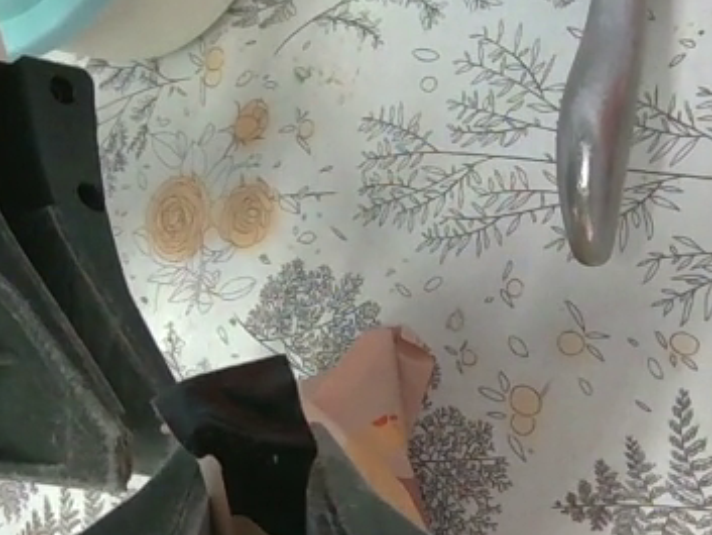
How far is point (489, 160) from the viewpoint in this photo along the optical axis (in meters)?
0.309

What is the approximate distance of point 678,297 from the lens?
0.889ft

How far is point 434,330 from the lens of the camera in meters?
0.313

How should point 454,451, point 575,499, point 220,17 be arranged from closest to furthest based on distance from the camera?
point 575,499 < point 454,451 < point 220,17

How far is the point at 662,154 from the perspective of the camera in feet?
0.915

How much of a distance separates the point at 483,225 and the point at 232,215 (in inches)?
4.50

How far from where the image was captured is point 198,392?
134mm

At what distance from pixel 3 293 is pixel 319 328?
183 mm

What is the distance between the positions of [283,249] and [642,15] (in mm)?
159

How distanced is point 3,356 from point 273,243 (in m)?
0.193

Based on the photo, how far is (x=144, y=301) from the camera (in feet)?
1.294

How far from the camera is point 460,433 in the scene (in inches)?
11.91

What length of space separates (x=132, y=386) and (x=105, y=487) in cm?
2.2

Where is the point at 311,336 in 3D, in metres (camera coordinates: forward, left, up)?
(0.341, 0.018, -0.027)

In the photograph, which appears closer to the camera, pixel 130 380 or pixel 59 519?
pixel 130 380

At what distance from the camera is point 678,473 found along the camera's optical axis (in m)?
0.264

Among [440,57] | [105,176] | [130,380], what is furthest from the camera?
[105,176]

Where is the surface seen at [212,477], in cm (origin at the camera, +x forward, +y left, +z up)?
(12.3, 2.1, -3.0)

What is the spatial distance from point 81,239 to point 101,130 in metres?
0.244

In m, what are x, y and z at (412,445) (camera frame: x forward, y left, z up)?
(0.312, -0.019, -0.064)

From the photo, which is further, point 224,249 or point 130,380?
point 224,249

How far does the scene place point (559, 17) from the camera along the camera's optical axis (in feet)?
0.991

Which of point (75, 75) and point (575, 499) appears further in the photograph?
point (575, 499)
